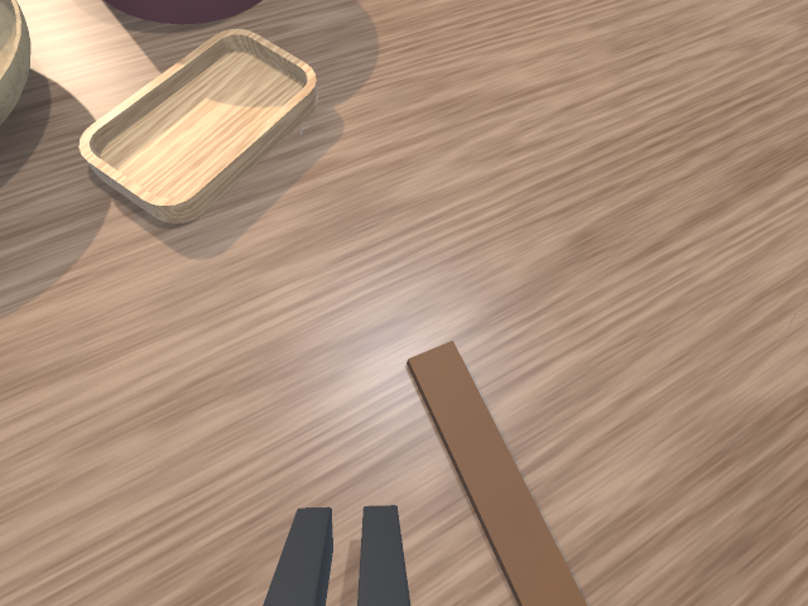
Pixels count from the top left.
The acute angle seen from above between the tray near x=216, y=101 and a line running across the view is 56°.
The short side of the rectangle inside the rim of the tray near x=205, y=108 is 4.7 centimeters.
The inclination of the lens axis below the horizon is 66°.
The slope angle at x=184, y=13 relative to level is 90°.
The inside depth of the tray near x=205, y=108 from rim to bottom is 0.8 centimeters.
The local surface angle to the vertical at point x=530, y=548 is 90°.
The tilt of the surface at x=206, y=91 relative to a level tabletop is 0°.
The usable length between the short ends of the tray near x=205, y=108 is 8.8 centimeters.
